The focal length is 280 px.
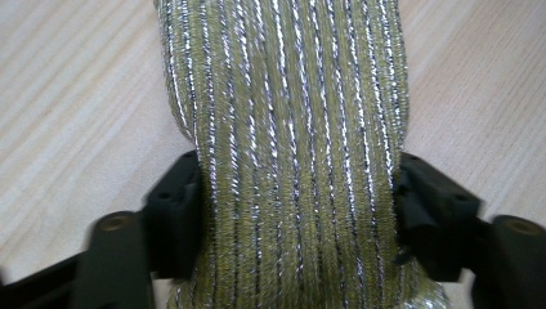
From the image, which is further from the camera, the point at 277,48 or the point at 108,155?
the point at 108,155

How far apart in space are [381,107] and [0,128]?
5.74 inches

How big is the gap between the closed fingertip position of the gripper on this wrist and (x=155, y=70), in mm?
72

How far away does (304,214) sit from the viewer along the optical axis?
0.270 ft

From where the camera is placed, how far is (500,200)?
0.106m

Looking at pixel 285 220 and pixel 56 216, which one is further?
pixel 56 216

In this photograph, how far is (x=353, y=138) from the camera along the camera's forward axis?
85 mm

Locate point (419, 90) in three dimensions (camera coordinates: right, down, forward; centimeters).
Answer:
(5.9, -2.6, 11.2)

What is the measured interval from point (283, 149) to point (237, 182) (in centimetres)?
1.7

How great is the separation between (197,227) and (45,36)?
0.110 meters

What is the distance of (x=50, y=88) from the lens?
114 mm

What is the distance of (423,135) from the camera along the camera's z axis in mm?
110

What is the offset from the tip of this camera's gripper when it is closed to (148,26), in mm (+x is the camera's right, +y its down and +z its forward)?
(-63, -62, 5)

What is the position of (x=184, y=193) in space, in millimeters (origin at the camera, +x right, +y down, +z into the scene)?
(-23, 10, 72)

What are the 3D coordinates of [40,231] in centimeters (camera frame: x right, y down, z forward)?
(-8.9, 2.9, 10.6)

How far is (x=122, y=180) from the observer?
0.356 ft

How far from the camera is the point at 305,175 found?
0.084m

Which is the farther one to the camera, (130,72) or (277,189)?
(130,72)

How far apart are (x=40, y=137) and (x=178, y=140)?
0.183 feet

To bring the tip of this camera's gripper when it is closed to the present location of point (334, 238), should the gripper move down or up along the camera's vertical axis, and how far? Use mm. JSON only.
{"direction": "down", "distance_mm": 17}

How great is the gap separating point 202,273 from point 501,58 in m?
0.142

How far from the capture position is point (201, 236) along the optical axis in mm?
81

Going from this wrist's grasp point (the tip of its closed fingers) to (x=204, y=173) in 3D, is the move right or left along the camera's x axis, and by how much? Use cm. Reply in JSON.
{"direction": "left", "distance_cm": 3.0}

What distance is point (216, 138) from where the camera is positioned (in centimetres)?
8.5
